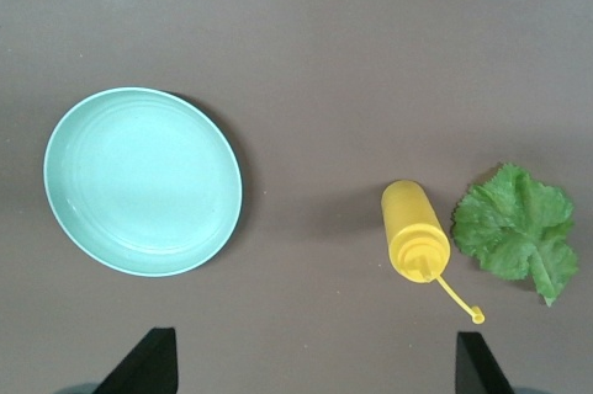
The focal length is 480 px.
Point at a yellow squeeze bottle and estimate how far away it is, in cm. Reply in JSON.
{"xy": [418, 245], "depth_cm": 35.9}
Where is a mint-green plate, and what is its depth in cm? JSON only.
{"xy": [144, 181], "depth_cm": 49.3}
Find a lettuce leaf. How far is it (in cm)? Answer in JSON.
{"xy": [512, 221], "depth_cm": 50.0}
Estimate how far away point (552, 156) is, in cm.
49.1
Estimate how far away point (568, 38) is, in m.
0.460
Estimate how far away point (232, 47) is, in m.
0.464
